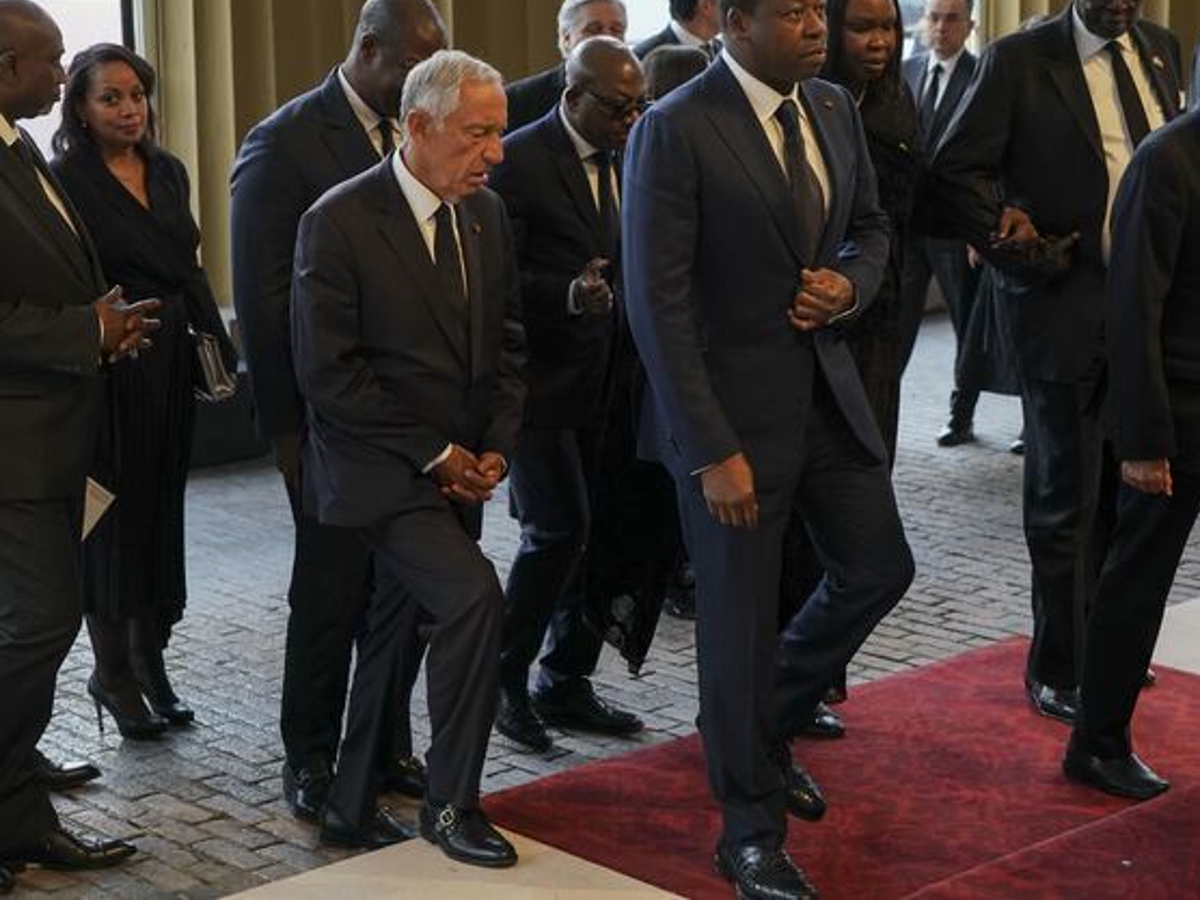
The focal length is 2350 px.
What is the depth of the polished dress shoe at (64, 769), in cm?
536.3
